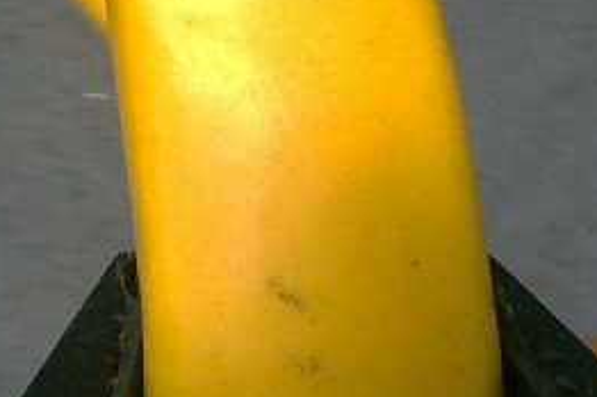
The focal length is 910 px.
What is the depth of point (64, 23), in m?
0.330
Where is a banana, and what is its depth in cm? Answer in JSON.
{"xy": [283, 147], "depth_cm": 7.3}
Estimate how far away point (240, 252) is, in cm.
7.2
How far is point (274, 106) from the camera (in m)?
0.073
